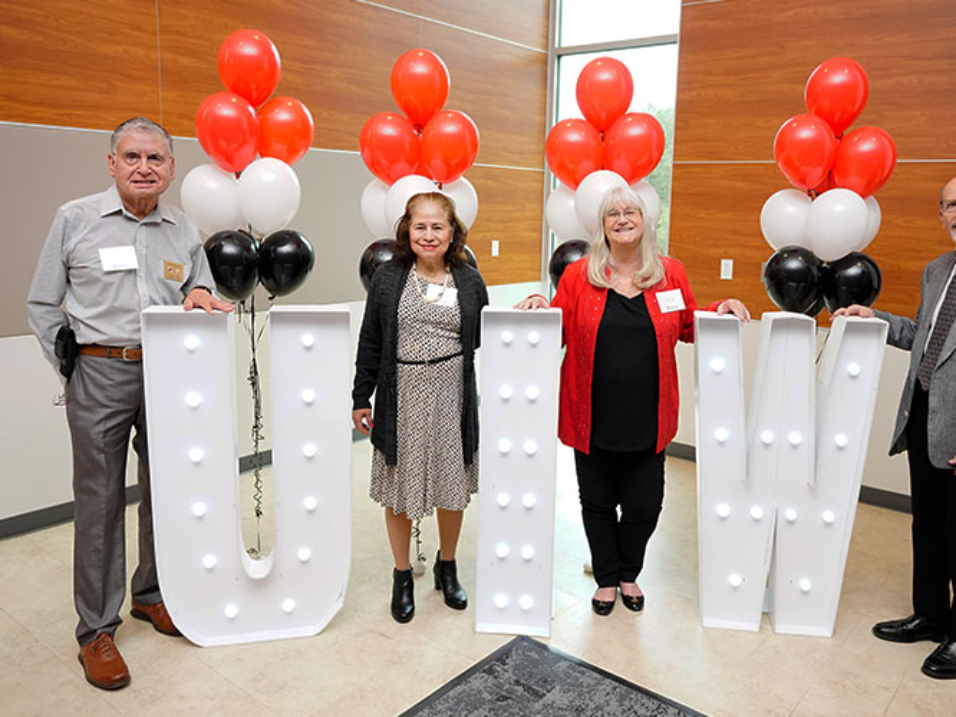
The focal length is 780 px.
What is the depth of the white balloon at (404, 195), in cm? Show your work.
Endpoints: (386, 224), (432, 181)
Real size ≈ 25.5 cm
Size in the image = √((432 - 386)² + (224 - 181)²) = 63 px
Depth = focal length × real size / size in the image = 780 × 25.5 / 63 = 315.7 cm
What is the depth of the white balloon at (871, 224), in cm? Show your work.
Endpoints: (873, 196), (861, 251)
Real size ≈ 22.3 cm
Size in the image = √((873 - 861)² + (251 - 196)²) = 56 px
Depth = focal length × real size / size in the image = 780 × 22.3 / 56 = 310.6 cm
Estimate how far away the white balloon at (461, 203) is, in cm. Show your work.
Endpoints: (444, 183), (471, 228)
Real size ≈ 23.3 cm
Size in the image = √((471 - 444)² + (228 - 183)²) = 52 px
Depth = focal length × real size / size in the image = 780 × 23.3 / 52 = 349.5 cm
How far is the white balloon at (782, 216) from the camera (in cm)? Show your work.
Endpoints: (786, 188), (786, 247)
Real size ≈ 23.5 cm
Size in the image = 247 - 188 = 59 px
Depth = focal length × real size / size in the image = 780 × 23.5 / 59 = 310.7 cm
